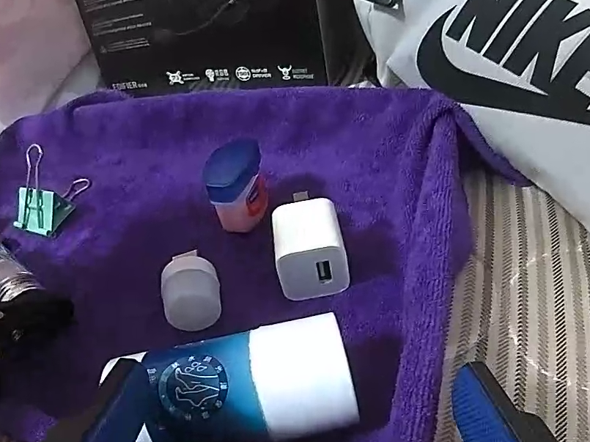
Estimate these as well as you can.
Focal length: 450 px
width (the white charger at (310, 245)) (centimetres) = 2.5
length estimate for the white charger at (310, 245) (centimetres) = 4.1
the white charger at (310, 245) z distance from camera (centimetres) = 16.1
